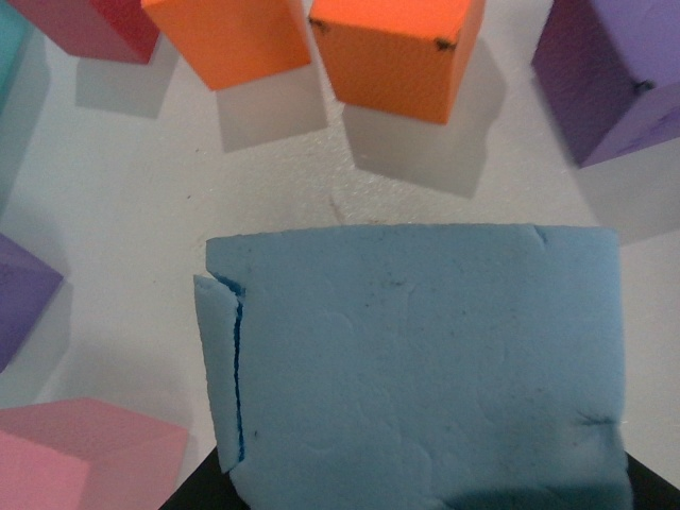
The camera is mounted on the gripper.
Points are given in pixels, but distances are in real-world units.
From the spot at 183,209 to the spot at 15,220 it is 11.2 cm.
From the viewpoint of this photo, the spot at 15,220 is 25.3 cm away.
The camera is separated from the spot at 167,193 by 23.6 cm.
Looking through the camera, the spot at 341,374 is about 6.0 cm away.
